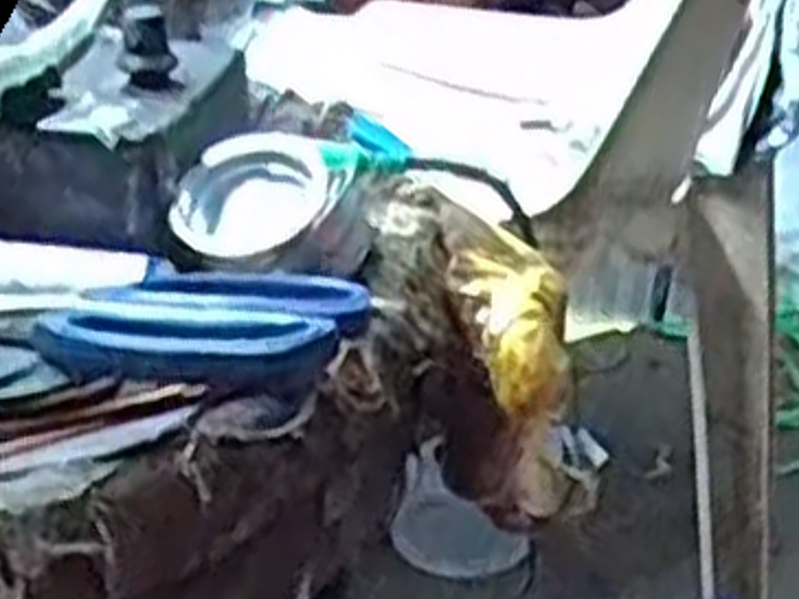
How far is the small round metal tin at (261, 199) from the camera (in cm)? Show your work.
Opposite edges: (170, 203), (334, 203)
Actual size ≈ 5.0 cm
Apparent size = 334 − 170 = 164 px
Focal length ≈ 1580 px
Depth = focal length × actual size / apparent size = 1580 × 5.0 / 164 = 48.2 cm
